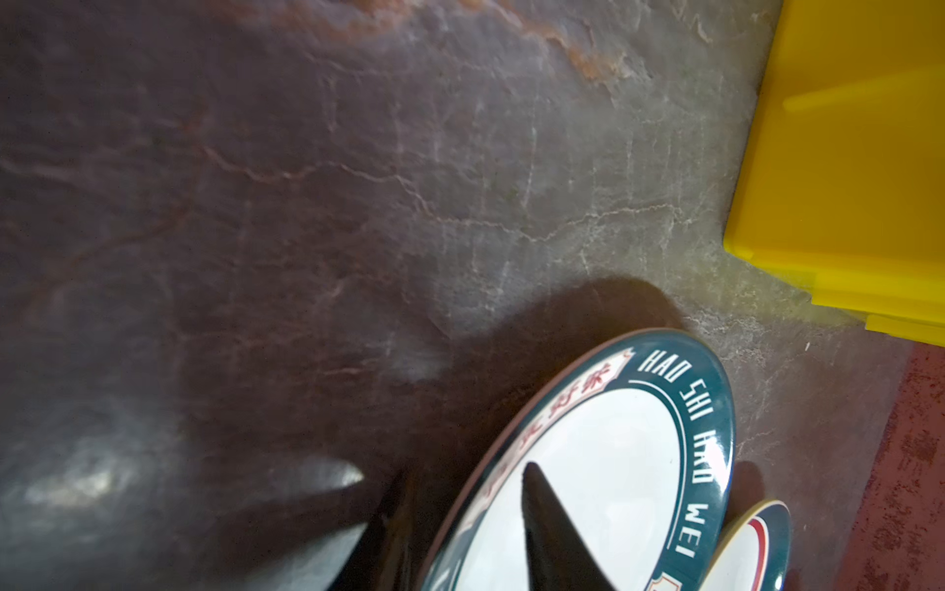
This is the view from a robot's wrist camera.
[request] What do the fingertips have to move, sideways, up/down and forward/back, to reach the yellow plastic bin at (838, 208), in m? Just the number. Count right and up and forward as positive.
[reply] 0.144, 0.057, 0.067
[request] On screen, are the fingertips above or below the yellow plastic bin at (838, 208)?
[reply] below
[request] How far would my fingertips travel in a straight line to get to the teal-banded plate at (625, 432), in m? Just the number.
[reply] 0.071
